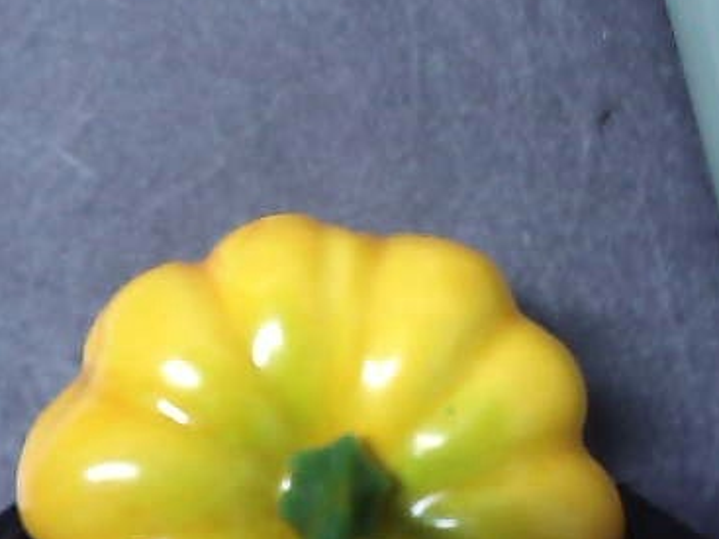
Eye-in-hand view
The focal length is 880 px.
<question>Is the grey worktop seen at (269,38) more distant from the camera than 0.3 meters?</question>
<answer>No</answer>
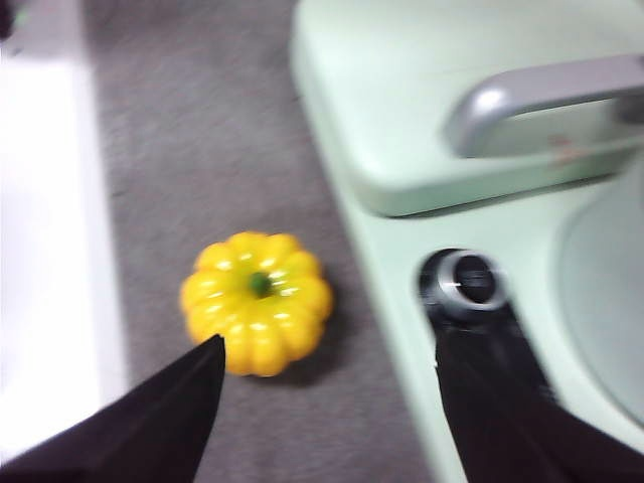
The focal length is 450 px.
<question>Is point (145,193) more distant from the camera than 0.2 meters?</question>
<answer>Yes</answer>
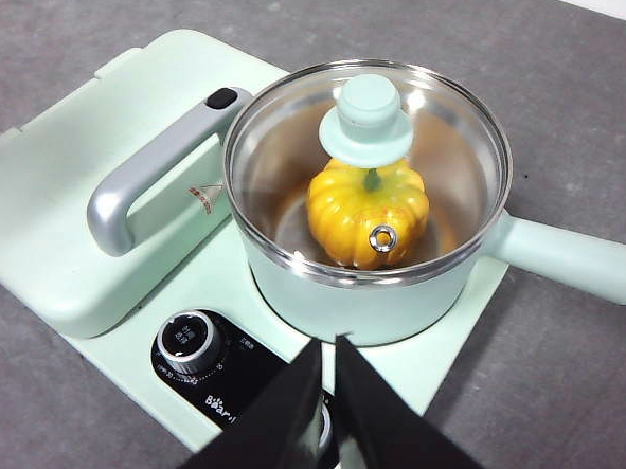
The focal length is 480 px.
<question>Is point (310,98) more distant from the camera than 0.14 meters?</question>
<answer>Yes</answer>
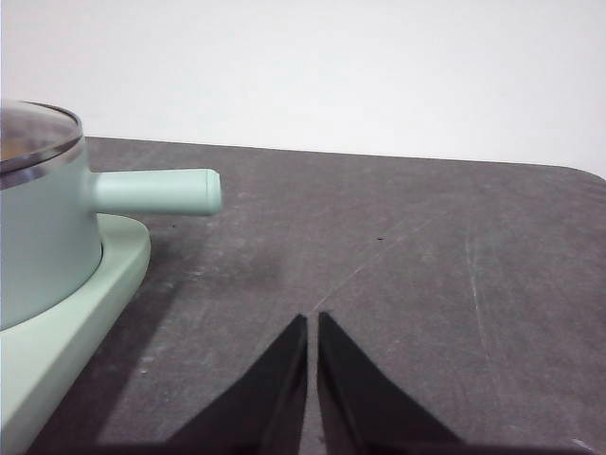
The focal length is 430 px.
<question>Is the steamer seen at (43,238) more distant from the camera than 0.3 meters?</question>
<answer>No</answer>
